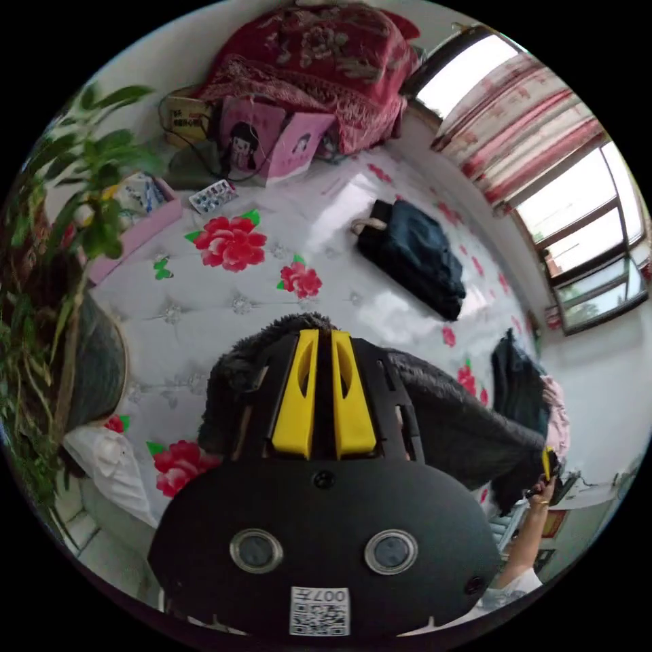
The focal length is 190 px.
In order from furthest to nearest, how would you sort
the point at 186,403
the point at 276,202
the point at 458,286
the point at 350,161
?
the point at 350,161
the point at 458,286
the point at 276,202
the point at 186,403

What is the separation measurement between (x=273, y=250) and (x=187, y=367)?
9.32 inches

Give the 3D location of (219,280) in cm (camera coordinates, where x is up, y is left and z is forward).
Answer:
(8.1, 17.0, 26.3)

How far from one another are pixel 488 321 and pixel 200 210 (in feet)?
3.407

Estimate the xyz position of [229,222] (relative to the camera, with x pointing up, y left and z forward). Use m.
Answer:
(0.205, 0.184, 0.295)

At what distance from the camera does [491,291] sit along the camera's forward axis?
78.4cm

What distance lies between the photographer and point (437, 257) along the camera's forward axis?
1.330 ft

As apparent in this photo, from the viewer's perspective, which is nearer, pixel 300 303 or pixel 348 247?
pixel 300 303

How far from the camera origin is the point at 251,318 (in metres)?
0.271

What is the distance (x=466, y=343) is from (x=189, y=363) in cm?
69.8

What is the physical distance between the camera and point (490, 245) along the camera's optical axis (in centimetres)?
107.7

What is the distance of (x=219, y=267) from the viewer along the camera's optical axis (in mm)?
269

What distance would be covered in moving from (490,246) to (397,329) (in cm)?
147.5

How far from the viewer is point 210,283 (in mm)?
256

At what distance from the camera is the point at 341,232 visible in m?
0.403

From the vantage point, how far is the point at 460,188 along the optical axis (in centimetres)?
92.8

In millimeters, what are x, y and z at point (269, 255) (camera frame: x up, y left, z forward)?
(134, 103, 311)

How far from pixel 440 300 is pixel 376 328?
0.222 metres

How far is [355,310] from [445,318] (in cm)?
31.7

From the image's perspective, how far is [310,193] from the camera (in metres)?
0.407

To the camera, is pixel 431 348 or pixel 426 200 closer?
pixel 431 348

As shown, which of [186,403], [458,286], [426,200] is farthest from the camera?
[426,200]

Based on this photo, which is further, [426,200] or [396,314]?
[426,200]
